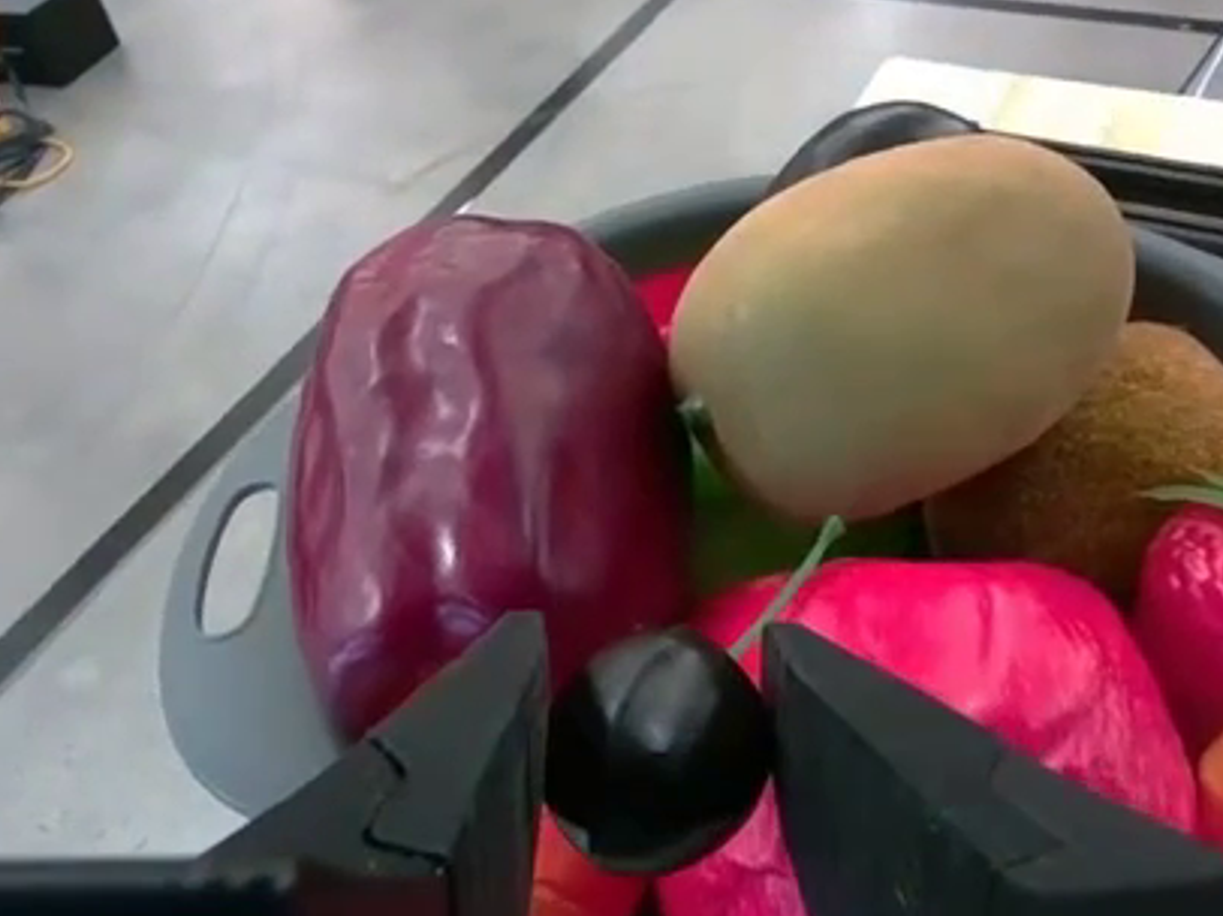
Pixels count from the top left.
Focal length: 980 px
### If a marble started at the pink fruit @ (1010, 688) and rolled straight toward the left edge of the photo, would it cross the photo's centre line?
Yes

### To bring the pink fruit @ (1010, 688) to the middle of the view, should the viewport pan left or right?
Right

